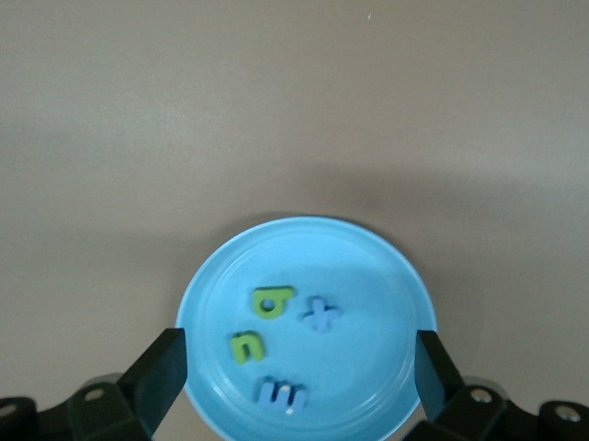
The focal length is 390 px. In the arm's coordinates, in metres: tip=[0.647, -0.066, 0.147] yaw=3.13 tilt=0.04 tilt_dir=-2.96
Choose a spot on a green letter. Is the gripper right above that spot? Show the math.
Green letter: at (268, 304)
Going straight down, the gripper lands at: (305, 267)
Offset right in the image ≈ -0.030 m
Offset up in the image ≈ -0.030 m
Image right, in the arm's axes = (cos(yaw), sin(yaw)) = (cos(3.13), sin(3.13)) = (-1.000, 0.012)
Image up, in the arm's axes = (-sin(yaw), cos(yaw)) = (-0.012, -1.000)
Move = offset right · image right + offset up · image up = -0.030 · (-1.000, 0.012) + (-0.030) · (-0.012, -1.000) = (0.030, 0.030) m
Target = tip + move = (0.647, -0.066) + (0.030, 0.030) = (0.677, -0.036) m
Length of the move = √(0.030² + 0.030²) = 0.042 m
Lined up (within 0.02 m)? 0.042 ≥ 0.02, so no
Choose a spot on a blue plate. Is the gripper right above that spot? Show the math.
Blue plate: at (316, 368)
Going straight down, the gripper lands at: (305, 267)
Offset right in the image ≈ 0.007 m
Offset up in the image ≈ -0.086 m
Image right, in the arm's axes = (cos(yaw), sin(yaw)) = (cos(3.13), sin(3.13)) = (-1.000, 0.012)
Image up, in the arm's axes = (-sin(yaw), cos(yaw)) = (-0.012, -1.000)
Move = offset right · image right + offset up · image up = 0.007 · (-1.000, 0.012) + (-0.086) · (-0.012, -1.000) = (-0.006, 0.086) m
Target = tip + move = (0.647, -0.066) + (-0.006, 0.086) = (0.641, 0.020) m
Length of the move = √((-0.006)² + 0.086²) = 0.086 m
Lined up (within 0.02 m)? 0.086 ≥ 0.02, so no
